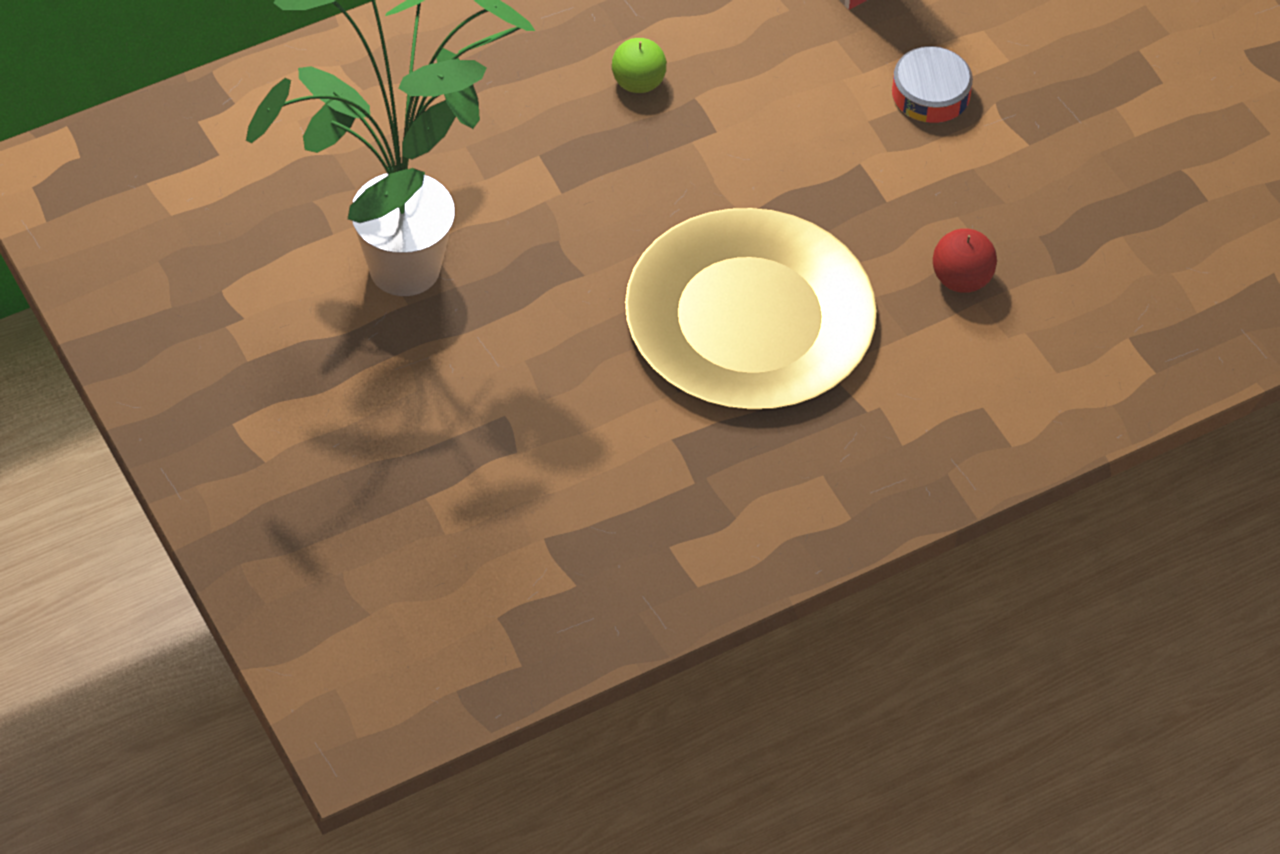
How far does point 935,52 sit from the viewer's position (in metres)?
3.780

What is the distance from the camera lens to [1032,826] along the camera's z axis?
4.036m

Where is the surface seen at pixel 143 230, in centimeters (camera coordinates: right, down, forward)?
(-51.8, -20.5, 365.0)

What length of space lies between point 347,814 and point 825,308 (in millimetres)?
753

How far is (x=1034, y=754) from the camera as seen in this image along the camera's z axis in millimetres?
4091

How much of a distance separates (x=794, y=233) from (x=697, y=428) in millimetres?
263

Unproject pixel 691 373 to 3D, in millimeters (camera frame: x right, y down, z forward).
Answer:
(52, -54, 3552)

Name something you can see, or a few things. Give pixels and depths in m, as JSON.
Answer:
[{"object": "can", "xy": [932, 84], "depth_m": 3.754}]

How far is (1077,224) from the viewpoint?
3695 mm

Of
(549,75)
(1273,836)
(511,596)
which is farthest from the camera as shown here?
(1273,836)

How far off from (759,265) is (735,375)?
0.146 meters

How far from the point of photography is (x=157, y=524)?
3.443m

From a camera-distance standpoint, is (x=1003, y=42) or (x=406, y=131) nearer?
(x=406, y=131)

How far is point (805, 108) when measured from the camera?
377.5 cm

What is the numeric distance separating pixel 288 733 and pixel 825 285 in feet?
2.472

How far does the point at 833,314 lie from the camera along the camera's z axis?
3.607 meters

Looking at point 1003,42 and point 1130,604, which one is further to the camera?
point 1130,604

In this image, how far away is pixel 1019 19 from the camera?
3.858 meters
